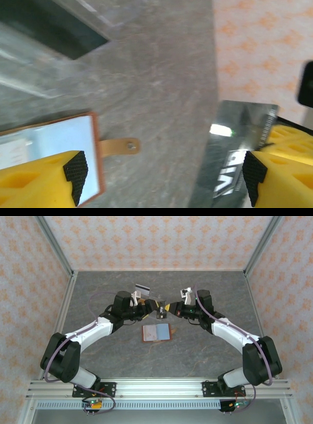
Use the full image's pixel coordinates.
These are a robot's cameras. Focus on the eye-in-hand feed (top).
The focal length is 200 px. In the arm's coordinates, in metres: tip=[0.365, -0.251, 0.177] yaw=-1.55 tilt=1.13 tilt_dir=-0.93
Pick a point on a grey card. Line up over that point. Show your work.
Grey card: at (234, 146)
Going straight down, the gripper lands at: (13, 137)
Error right in the picture ≈ 0.031 m
Error up in the picture ≈ 0.003 m
Picture right, in the arm's axes = (cos(yaw), sin(yaw)) = (cos(-1.55), sin(-1.55)) = (0.021, -1.000)
Picture up, in the arm's axes = (-sin(yaw), cos(yaw)) = (1.000, 0.021)
Move = error right * picture right + error up * picture up = 0.031 * (0.021, -1.000) + 0.003 * (1.000, 0.021) = (0.004, -0.031) m
Goal = tip + move = (0.365, -0.251) + (0.004, -0.031) = (0.369, -0.282) m
Distance to move = sqrt(0.004^2 + (-0.031)^2) = 0.031 m
Lined up to begin with (within 0.02 m)? 0.031 >= 0.02, so no
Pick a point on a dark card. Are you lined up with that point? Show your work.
Dark card: at (46, 23)
Going straight down, the gripper lands at: (13, 137)
Error right in the picture ≈ 0.000 m
Error up in the picture ≈ 0.092 m
Picture right, in the arm's axes = (cos(yaw), sin(yaw)) = (cos(-1.55), sin(-1.55)) = (0.021, -1.000)
Picture up, in the arm's axes = (-sin(yaw), cos(yaw)) = (1.000, 0.021)
Move = error right * picture right + error up * picture up = 0.000 * (0.021, -1.000) + 0.092 * (1.000, 0.021) = (0.092, 0.002) m
Goal = tip + move = (0.365, -0.251) + (0.092, 0.002) = (0.457, -0.249) m
Distance to move = sqrt(0.092^2 + 0.002^2) = 0.092 m
Lined up (within 0.02 m)? 0.092 >= 0.02, so no
